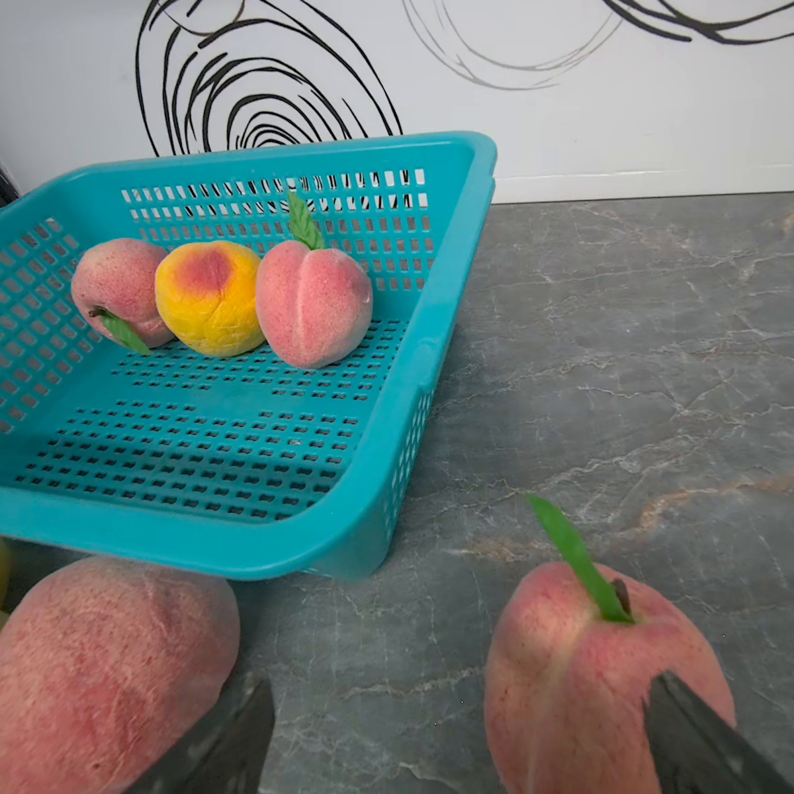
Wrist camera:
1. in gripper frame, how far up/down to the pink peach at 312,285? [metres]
It's 0.024 m up in the gripper's frame.
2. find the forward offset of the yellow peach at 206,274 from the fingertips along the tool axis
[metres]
Around 0.224 m to go.
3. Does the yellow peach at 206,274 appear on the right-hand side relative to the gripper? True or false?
false
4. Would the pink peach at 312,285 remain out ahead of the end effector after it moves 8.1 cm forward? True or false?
true
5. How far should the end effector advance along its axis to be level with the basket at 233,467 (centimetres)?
That'd be 15.8 cm.
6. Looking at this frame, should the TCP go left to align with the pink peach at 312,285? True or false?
true
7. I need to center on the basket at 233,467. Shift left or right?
Left!
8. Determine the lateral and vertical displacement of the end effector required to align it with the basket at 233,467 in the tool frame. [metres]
Shift 0.138 m left and 0.068 m down.
